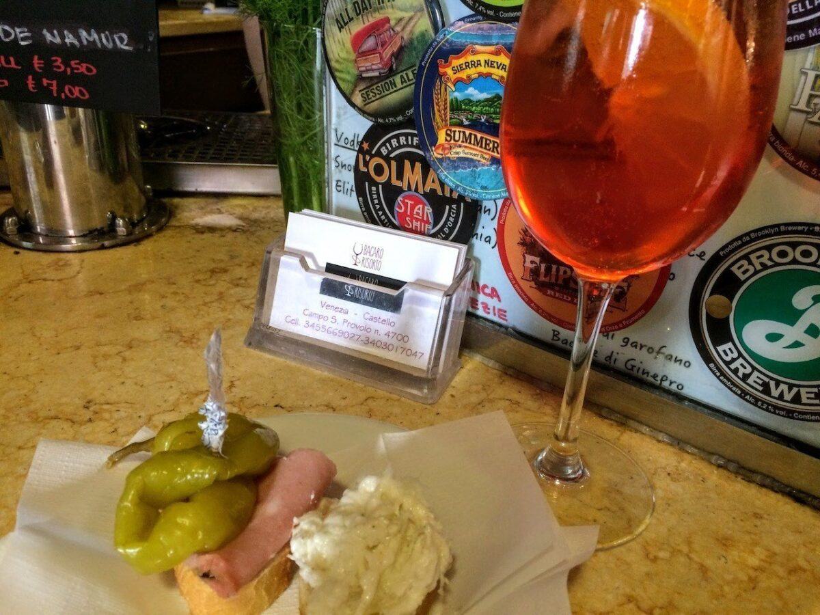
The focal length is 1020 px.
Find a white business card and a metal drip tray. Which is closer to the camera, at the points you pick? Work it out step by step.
White business card: pixel (363, 290), depth ≈ 47.5 cm
Metal drip tray: pixel (210, 152), depth ≈ 68.0 cm
Comparison: 47.5 < 68.0
Closer: white business card
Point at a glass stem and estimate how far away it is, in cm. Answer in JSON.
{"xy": [575, 387], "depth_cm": 41.6}
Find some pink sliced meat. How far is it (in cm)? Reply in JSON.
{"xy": [267, 521], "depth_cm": 38.4}
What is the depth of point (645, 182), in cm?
34.4
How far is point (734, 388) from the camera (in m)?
0.432
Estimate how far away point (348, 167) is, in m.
0.503
